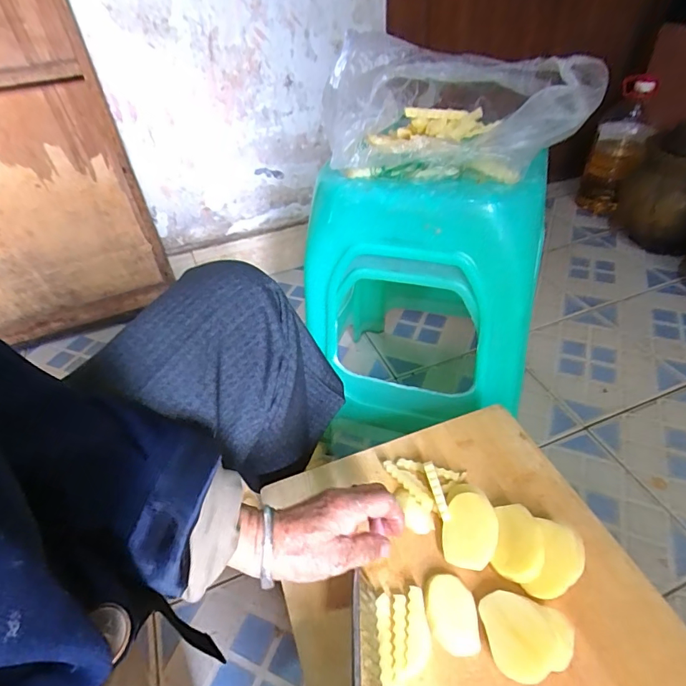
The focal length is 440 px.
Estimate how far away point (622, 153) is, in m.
1.179
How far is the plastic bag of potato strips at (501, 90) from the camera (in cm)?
48.0
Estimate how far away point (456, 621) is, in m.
0.357
